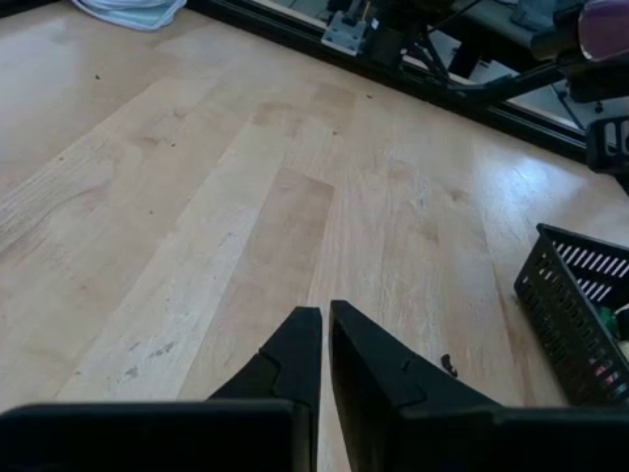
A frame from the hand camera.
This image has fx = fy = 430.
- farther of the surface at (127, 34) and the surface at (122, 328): The surface at (127, 34)
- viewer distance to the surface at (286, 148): 379 mm
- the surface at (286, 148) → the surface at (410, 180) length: 125 mm
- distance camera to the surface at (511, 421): 36 mm
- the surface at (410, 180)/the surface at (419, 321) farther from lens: The surface at (410, 180)
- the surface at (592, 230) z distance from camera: 467 mm
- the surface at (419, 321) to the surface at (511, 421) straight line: 251 mm
